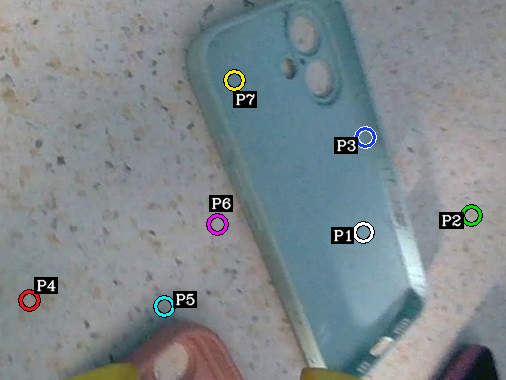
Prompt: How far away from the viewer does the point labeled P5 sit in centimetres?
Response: ~15.4 cm

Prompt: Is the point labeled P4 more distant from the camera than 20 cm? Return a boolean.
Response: false

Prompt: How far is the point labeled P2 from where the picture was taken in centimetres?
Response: ~27.7 cm

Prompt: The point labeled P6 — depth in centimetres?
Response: ~16.8 cm

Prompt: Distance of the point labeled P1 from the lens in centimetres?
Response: ~21.4 cm

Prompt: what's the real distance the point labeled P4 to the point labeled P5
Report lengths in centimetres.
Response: ~4.3 cm

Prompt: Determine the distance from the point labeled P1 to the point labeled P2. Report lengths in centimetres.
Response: ~9.6 cm

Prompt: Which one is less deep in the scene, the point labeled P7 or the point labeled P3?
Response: the point labeled P7

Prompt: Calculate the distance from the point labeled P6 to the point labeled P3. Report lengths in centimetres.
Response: ~8.3 cm

